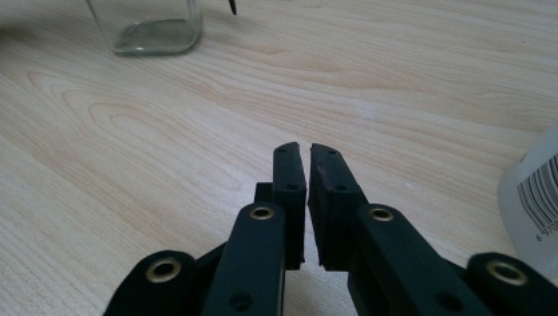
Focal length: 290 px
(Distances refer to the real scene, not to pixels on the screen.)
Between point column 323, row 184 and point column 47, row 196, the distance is 145 mm.
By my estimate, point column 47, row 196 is 146 mm from the camera.
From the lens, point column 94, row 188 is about 149 mm away.
